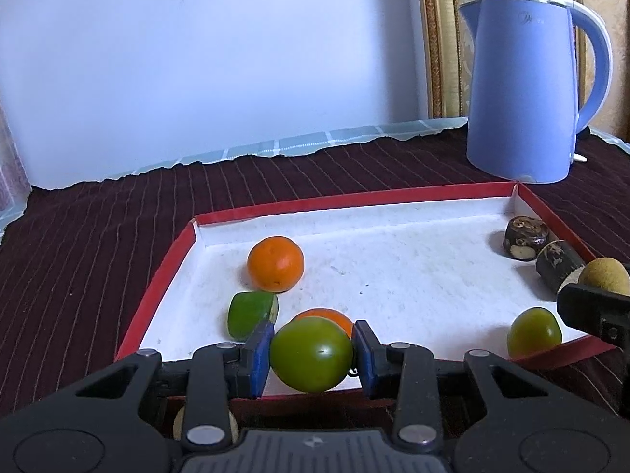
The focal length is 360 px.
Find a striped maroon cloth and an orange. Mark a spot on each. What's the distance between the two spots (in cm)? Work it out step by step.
Striped maroon cloth: at (49, 309), depth: about 29.0 cm
Orange: at (274, 261), depth: about 26.2 cm
Offset across the image: about 24.4 cm
Depth offset = 29.0 - 26.2 = 2.8 cm
Total distance = sqrt(offset across the image^2 + depth offset^2) = sqrt(24.4^2 + 2.8^2) = 24.6 cm
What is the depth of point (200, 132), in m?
0.862
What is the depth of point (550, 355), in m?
0.161
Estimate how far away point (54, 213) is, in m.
0.498
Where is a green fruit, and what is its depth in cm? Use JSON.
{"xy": [312, 353], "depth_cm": 12.6}
